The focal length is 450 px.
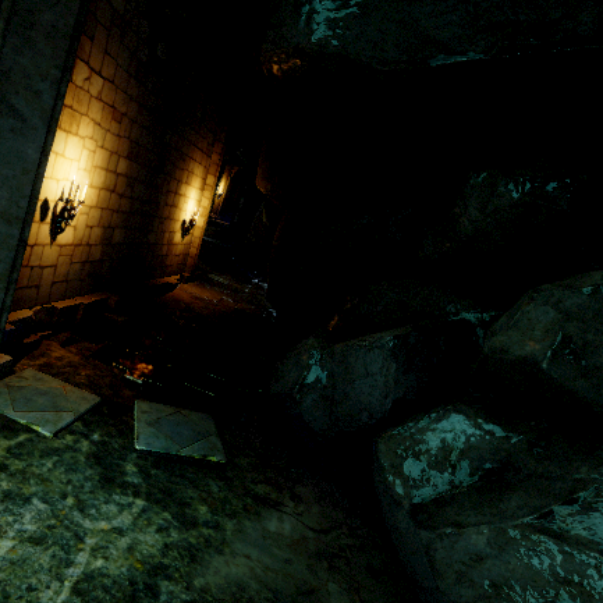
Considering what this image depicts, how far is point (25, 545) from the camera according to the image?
10.6 feet

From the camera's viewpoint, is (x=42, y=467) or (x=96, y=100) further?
(x=96, y=100)

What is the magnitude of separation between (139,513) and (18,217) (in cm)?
349

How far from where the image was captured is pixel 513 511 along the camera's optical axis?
432 centimetres

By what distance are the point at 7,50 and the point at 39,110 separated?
2.13 feet

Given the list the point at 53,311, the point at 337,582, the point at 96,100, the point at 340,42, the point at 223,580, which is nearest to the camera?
the point at 223,580

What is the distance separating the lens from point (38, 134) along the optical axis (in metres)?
4.65

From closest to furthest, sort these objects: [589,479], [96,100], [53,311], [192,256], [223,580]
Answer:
[223,580], [589,479], [96,100], [53,311], [192,256]

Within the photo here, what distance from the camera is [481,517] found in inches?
175

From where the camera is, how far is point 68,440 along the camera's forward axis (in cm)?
458

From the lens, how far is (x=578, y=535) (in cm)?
394

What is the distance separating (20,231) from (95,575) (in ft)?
12.1

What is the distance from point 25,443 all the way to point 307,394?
142 inches

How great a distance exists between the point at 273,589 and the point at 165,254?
29.8ft

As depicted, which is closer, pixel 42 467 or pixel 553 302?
pixel 42 467

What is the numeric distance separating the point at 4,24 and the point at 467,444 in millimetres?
6585

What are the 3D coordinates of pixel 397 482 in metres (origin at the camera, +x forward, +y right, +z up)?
(5.25, 1.01, -1.97)

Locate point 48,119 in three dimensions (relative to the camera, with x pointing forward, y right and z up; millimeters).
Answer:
(4677, -2935, 2113)

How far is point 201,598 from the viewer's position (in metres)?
3.57

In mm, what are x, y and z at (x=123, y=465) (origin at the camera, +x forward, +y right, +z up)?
(4621, -1908, -1722)

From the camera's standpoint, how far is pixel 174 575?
364 cm

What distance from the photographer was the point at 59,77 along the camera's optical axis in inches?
183
